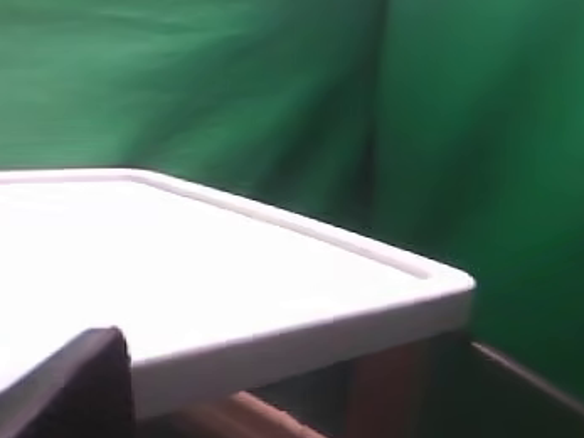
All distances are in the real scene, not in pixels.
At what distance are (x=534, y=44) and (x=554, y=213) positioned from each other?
10.9 cm

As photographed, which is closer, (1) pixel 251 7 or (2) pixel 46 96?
(2) pixel 46 96

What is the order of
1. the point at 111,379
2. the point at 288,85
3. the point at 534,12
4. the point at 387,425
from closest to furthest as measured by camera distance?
1. the point at 111,379
2. the point at 387,425
3. the point at 534,12
4. the point at 288,85

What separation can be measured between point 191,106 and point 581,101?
24.5cm

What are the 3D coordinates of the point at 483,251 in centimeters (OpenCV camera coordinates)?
(13.1, 2.3, 55.7)

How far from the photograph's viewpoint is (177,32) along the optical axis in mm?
514

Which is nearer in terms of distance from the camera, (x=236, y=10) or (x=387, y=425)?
(x=387, y=425)

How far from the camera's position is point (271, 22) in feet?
1.83

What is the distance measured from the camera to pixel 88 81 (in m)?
0.48

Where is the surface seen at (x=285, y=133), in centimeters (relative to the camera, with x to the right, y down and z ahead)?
(-0.5, -6.0, 58.6)

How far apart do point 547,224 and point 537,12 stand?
13.6cm

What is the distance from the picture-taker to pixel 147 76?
0.51m

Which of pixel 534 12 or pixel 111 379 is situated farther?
pixel 534 12

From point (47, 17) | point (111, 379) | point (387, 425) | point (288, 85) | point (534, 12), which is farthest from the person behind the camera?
point (288, 85)

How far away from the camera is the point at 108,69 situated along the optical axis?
489 millimetres

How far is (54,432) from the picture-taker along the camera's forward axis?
0.330 feet

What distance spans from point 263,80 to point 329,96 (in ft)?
0.21

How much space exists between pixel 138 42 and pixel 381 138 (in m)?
0.21

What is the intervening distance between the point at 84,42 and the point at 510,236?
0.29 m

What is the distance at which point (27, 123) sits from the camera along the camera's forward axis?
46.7 cm

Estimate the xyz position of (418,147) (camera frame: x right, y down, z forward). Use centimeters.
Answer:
(9.1, -5.2, 59.4)

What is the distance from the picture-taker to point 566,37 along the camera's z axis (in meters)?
0.49

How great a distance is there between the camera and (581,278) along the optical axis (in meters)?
0.50
